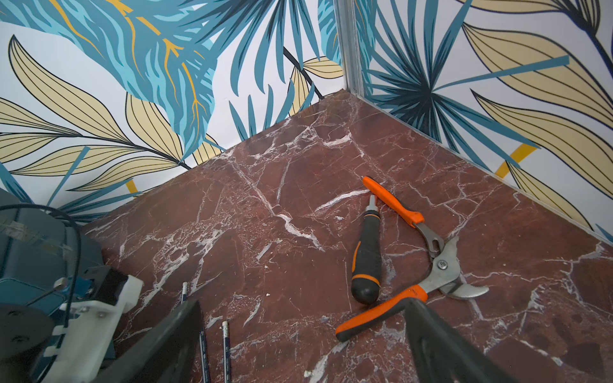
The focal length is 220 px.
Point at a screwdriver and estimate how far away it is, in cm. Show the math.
Pixel: (367, 254)
Endpoints: (355, 248), (379, 250)
Span in the image = sqrt((379 - 355)^2 + (250 - 248)^2) = 24 px
Actual span ≈ 3.0 cm
Depth = focal length * actual span / span in the image = 220 * 3.0 / 24 = 27.5 cm
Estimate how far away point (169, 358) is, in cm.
7.6
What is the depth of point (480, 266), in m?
0.26
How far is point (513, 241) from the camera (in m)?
0.26
